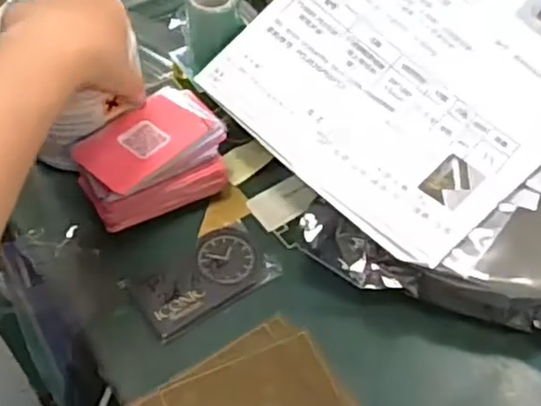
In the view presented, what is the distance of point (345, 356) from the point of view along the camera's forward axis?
0.43 meters

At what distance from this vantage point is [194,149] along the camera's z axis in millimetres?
467

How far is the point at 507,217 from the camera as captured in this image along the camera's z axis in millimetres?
439

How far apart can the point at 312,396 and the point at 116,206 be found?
0.577 ft

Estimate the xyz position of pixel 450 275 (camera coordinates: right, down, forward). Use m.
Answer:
(0.107, 0.043, 0.417)

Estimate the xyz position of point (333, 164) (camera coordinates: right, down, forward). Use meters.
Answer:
(0.041, -0.025, 0.456)

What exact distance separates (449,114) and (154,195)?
0.21 metres

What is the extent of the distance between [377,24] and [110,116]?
0.20 m

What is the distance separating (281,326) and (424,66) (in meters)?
0.20

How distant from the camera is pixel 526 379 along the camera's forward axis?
1.373ft

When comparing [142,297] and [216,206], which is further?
[216,206]

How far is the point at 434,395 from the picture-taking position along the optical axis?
418 mm

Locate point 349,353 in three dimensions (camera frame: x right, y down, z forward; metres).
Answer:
(0.049, 0.094, 0.434)

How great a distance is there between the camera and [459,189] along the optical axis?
17.49 inches

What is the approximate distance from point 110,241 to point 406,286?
0.664 ft

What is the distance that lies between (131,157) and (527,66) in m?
0.27

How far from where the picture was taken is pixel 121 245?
18.87 inches

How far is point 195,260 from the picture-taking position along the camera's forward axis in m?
0.47

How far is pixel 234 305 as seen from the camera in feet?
1.48

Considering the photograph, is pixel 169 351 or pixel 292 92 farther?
pixel 292 92

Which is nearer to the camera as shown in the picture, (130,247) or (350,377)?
(350,377)
